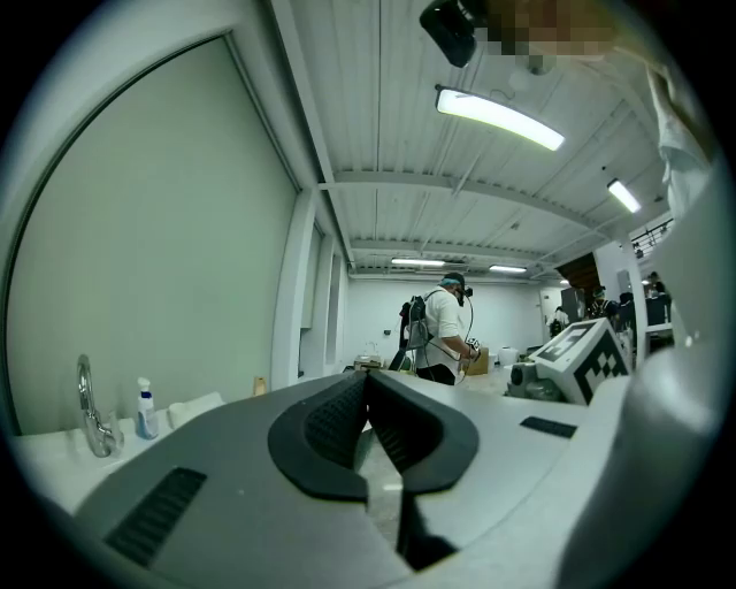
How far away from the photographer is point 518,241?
2.588 metres

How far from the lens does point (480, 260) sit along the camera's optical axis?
3.439 meters

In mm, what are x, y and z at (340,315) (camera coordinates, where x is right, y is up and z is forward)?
(-483, -423, 3142)

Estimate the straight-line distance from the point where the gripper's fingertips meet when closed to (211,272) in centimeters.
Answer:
95.1

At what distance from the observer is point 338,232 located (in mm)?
2639

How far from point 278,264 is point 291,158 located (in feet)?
3.011

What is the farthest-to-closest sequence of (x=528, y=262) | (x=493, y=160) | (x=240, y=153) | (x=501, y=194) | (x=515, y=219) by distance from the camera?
(x=528, y=262), (x=515, y=219), (x=501, y=194), (x=493, y=160), (x=240, y=153)

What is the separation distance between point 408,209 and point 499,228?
1.597m

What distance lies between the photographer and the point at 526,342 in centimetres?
352.5

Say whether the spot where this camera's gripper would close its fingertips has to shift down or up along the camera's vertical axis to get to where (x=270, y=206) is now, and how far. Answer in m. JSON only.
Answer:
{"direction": "up", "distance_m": 0.709}

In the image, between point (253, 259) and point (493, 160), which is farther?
point (493, 160)

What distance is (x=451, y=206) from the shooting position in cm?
207.5

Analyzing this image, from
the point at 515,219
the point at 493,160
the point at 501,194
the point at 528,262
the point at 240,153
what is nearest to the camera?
the point at 240,153

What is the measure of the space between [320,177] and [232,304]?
5.035 ft

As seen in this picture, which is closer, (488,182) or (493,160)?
(493,160)

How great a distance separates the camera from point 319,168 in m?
1.560

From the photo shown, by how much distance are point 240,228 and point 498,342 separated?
5057 mm

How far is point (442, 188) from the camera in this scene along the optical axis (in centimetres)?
155.3

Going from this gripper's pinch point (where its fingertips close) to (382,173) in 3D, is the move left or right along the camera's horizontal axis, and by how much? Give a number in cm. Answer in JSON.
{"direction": "right", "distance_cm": 15.2}

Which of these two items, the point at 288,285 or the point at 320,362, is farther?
the point at 320,362

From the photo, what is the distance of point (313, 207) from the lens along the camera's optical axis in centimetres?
162.0

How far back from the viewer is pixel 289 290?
4.432ft

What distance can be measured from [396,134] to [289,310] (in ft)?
5.843

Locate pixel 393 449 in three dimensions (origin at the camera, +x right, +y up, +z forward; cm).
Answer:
(1.3, -7.9, 6.9)

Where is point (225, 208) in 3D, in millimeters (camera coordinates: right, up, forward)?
(-742, 443, 709)

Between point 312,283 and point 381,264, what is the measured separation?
6.396ft

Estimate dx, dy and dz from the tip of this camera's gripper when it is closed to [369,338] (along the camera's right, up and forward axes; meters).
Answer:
(0.046, -0.960, 3.622)
